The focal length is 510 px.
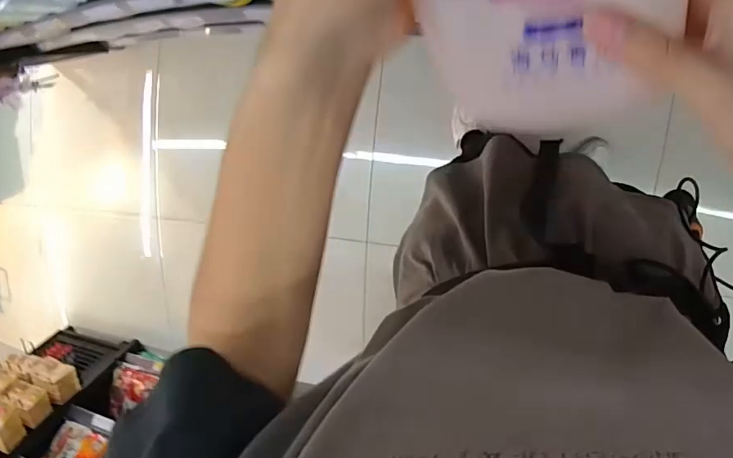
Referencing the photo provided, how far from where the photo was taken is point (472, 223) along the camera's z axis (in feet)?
1.40

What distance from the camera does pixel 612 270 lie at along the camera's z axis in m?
0.35

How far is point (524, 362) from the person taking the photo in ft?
0.82

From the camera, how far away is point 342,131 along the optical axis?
245mm

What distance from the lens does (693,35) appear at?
0.17 metres

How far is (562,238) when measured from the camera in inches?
14.41

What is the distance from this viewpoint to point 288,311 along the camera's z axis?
293mm

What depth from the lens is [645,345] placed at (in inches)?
9.93
